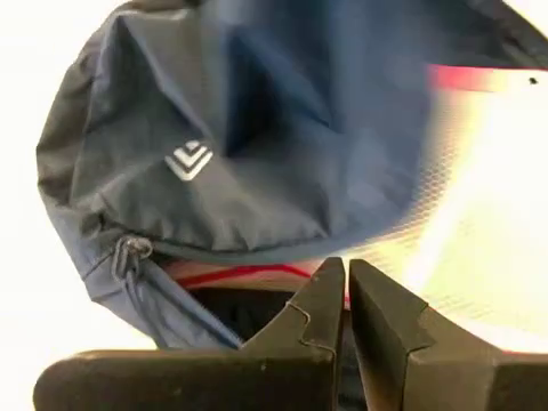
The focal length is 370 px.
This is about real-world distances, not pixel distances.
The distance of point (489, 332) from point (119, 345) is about 22 cm.
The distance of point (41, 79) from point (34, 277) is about 17 cm.
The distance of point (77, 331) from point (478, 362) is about 26 cm.
